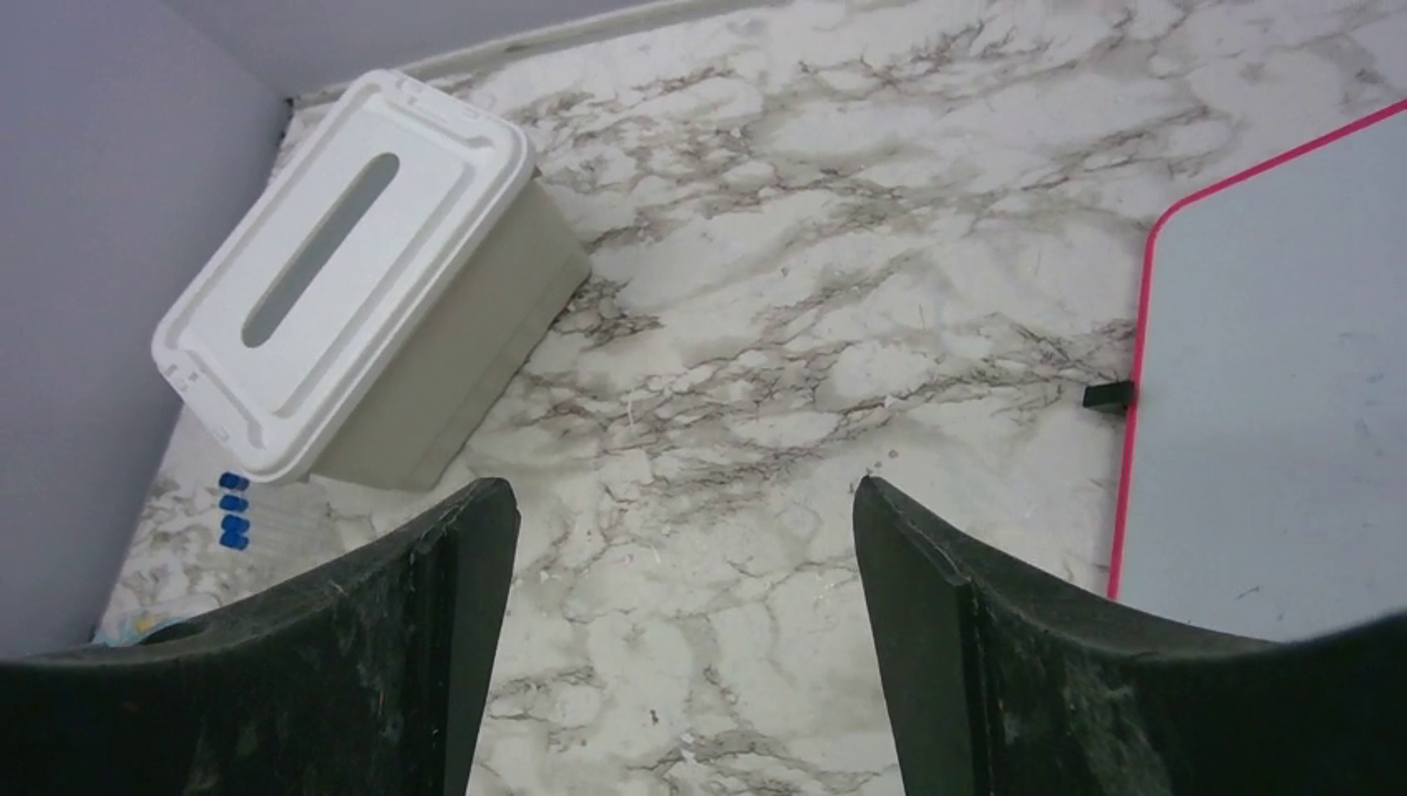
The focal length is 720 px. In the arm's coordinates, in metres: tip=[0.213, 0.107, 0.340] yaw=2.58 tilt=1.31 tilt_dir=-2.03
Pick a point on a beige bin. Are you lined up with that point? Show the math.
Beige bin: pixel (354, 327)
Spot straight below the gripper: (891, 641)
Error right in the picture ≈ -0.305 m
Error up in the picture ≈ 0.193 m
Picture right, in the arm's axes = (cos(yaw), sin(yaw)) = (cos(2.58), sin(2.58)) = (-0.846, 0.533)
Picture up, in the arm's axes = (-sin(yaw), cos(yaw)) = (-0.533, -0.846)
Move = error right * picture right + error up * picture up = -0.305 * (-0.846, 0.533) + 0.193 * (-0.533, -0.846) = (0.155, -0.326) m
Target = tip + move = (0.213, 0.107) + (0.155, -0.326) = (0.368, -0.219) m
Distance to move = sqrt(0.155^2 + (-0.326)^2) = 0.361 m
Lined up (within 0.02 m)? 0.361 >= 0.02, so no
